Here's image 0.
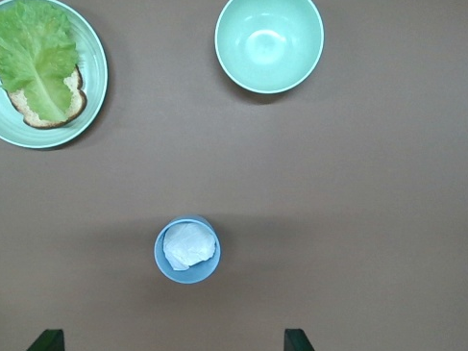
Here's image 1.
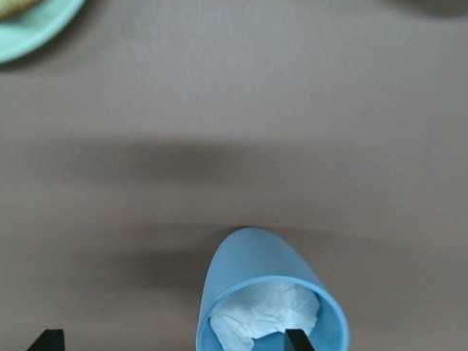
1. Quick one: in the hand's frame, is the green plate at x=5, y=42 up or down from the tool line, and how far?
15.5 cm up
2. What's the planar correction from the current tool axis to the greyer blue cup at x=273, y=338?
6.0 cm right, then 3.9 cm down
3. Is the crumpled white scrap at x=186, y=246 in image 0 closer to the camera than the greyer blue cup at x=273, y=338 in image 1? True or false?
False
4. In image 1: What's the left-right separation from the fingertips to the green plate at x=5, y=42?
11.6 cm left
